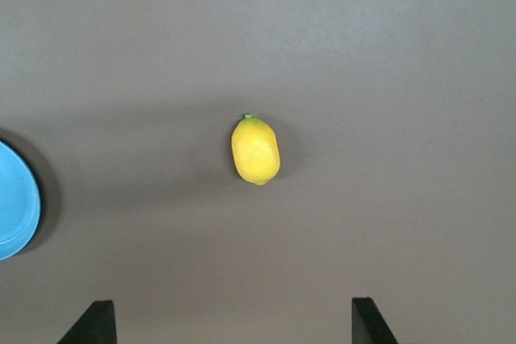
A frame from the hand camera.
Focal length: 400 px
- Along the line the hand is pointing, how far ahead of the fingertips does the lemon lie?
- 13.5 in
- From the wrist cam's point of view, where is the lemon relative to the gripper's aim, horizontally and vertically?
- right: 0.3 in; up: 1.3 in
